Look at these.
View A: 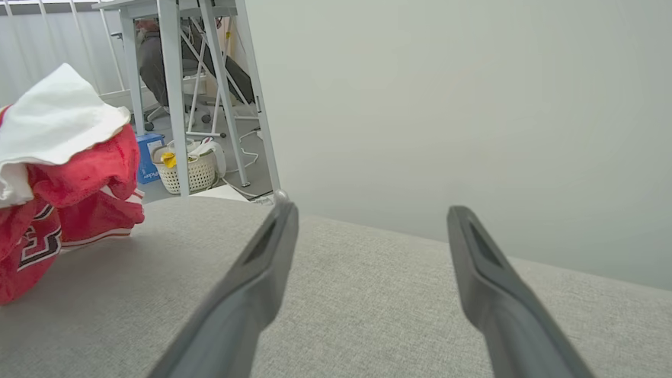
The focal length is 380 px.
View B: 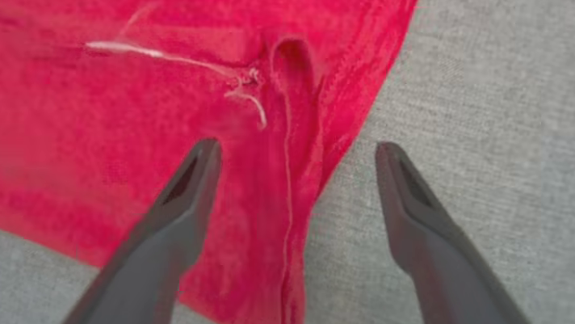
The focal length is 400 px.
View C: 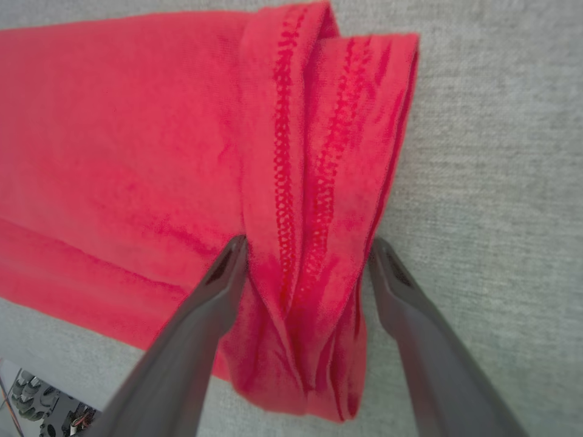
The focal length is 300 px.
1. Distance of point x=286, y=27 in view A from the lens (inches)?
24.0 in
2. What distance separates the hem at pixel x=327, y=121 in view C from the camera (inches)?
3.5 in
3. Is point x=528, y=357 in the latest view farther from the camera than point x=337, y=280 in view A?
no
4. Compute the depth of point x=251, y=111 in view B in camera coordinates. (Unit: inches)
4.9 in
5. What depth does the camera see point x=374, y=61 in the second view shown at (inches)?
4.9 in
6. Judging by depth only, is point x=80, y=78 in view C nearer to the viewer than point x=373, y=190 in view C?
no
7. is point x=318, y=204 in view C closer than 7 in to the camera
yes
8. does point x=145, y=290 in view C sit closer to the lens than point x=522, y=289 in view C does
no
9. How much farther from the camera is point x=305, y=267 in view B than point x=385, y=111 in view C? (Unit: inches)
1.9 in
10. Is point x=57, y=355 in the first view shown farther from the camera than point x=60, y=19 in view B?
yes
